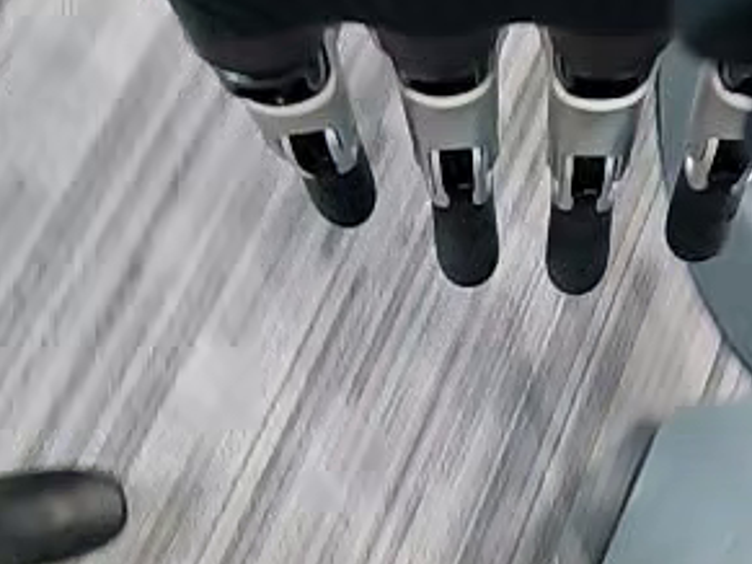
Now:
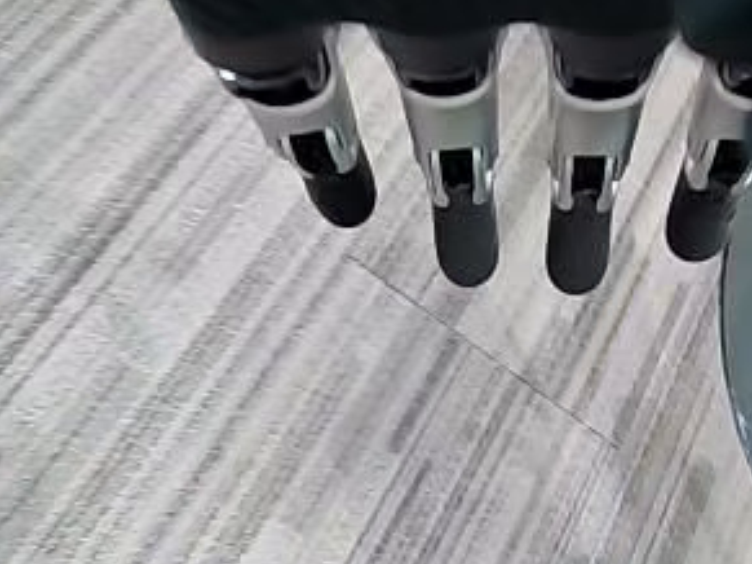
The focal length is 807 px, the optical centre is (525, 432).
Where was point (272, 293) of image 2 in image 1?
[175, 89]
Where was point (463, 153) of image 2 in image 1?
on the gripper
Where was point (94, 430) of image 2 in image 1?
[4, 249]
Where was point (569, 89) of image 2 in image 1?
on the gripper
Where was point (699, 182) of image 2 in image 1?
on the gripper
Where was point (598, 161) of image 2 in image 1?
on the gripper
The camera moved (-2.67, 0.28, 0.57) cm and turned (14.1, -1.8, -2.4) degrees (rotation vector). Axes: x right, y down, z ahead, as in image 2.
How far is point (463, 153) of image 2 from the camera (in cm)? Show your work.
Same point in image 1: it moves with the camera, so can't triangulate
Depth by eye ≈ 14.7 cm
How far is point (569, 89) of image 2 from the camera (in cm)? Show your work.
Same point in image 1: it moves with the camera, so can't triangulate
Depth by eye ≈ 11.8 cm
